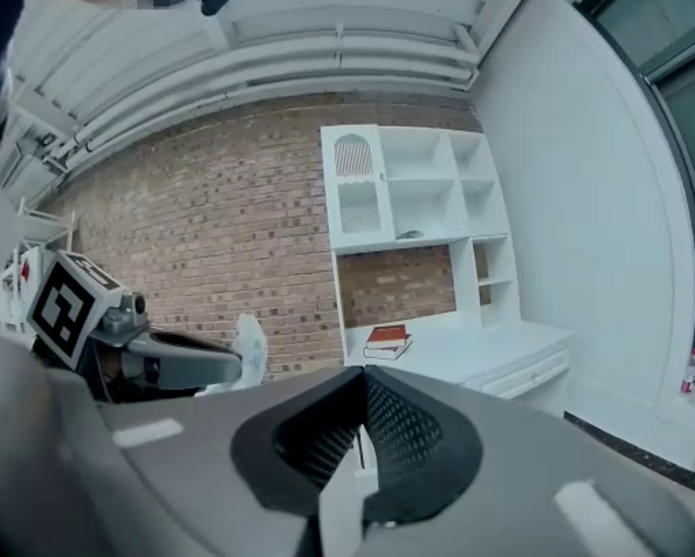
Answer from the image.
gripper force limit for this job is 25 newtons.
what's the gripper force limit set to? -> the gripper force limit is 25 newtons.
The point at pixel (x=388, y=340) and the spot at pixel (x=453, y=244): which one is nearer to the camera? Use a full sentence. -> Out of the point at pixel (x=388, y=340) and the spot at pixel (x=453, y=244), closest to the camera is the point at pixel (x=388, y=340).
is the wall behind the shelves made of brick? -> yes, it's brick
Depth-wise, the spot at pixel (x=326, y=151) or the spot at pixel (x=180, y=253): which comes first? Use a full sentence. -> Of the spot at pixel (x=326, y=151) and the spot at pixel (x=180, y=253), nearest the camera position is the spot at pixel (x=326, y=151).
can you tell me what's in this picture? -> a wide-angle view past a gripper shows a white desk with a hutch against a brick wall, with books on the desk and another gripper with a black and white marker off to the left.
